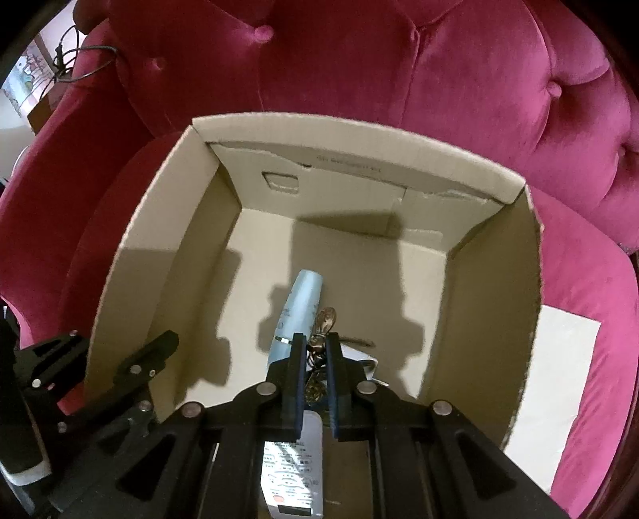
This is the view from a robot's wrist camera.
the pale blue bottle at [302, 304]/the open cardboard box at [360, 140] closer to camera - The open cardboard box.
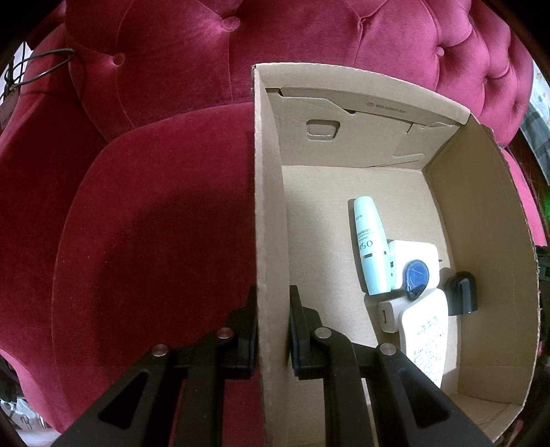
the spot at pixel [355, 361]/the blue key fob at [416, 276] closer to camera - The spot at pixel [355, 361].
